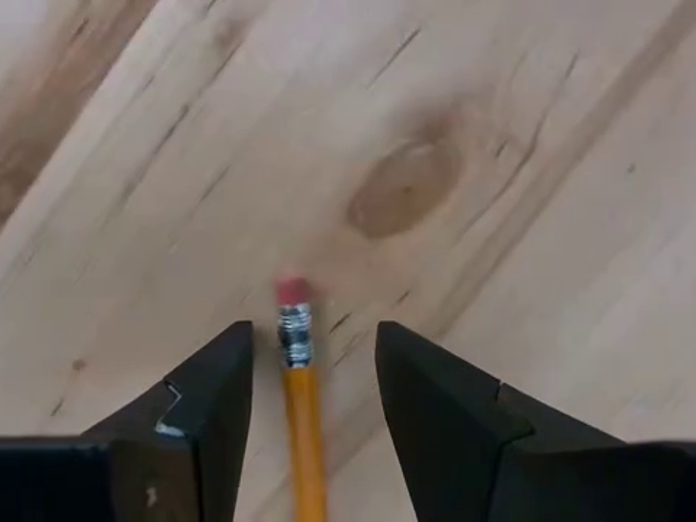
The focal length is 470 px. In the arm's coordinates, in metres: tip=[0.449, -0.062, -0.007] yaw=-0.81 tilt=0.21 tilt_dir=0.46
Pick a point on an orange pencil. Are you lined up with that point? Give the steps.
Orange pencil: pixel (300, 389)
Where the gripper would land: (321, 343)
Offset right in the picture ≈ -0.005 m
Offset up in the picture ≈ -0.009 m
Picture right, in the arm's axes = (cos(yaw), sin(yaw)) = (cos(-0.81), sin(-0.81)) = (0.689, -0.724)
Picture up, in the arm's axes = (-sin(yaw), cos(yaw)) = (0.724, 0.689)
Move = offset right × picture right + offset up × picture up = -0.005 × (0.689, -0.724) + (-0.009) × (0.724, 0.689) = (-0.010, -0.003) m
Target = tip + move = (0.449, -0.062) + (-0.010, -0.003) = (0.439, -0.065) m
Length of the move = √((-0.010)² + (-0.003)²) = 0.010 m
Lined up (within 0.02 m)? 0.010 < 0.02, so yes
